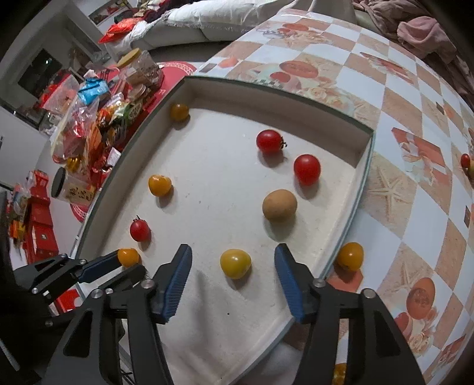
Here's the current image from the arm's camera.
- Leave the leftmost of the two items and take the other. Which one gets taken, the yellow-orange tomato near (158, 183) or the yellow tomato near (236, 262)? Answer in JSON.
- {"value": "the yellow tomato"}
- Which horizontal direction in the camera image points from the yellow-orange tomato near (158, 183) toward the yellow tomato near (236, 262): left or right? Answer in JSON.
- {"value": "right"}
